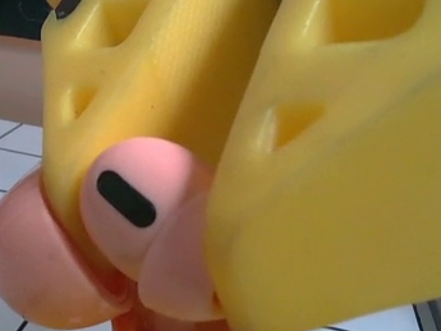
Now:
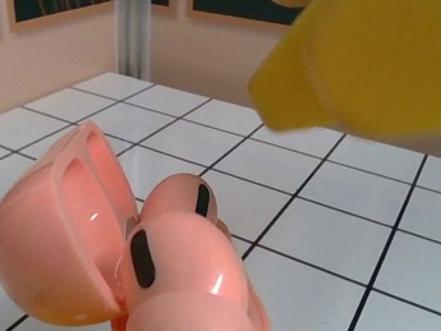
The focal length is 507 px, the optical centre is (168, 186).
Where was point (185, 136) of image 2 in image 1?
out of view
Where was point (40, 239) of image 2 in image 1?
moved
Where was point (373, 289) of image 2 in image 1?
hidden
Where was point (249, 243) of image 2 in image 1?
hidden
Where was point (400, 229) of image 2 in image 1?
hidden
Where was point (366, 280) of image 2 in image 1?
hidden
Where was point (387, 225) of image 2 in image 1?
hidden
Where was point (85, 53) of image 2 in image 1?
out of view
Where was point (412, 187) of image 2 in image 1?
hidden
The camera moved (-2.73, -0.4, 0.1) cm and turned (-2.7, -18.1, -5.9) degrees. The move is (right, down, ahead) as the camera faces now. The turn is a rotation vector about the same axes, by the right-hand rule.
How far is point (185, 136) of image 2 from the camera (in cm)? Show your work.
Same point in image 1: out of view, so can't triangulate
Depth by eye ≈ 63.8 cm
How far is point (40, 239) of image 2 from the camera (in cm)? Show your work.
Same point in image 1: it moved, so can't triangulate
Depth by eye ≈ 5.9 cm
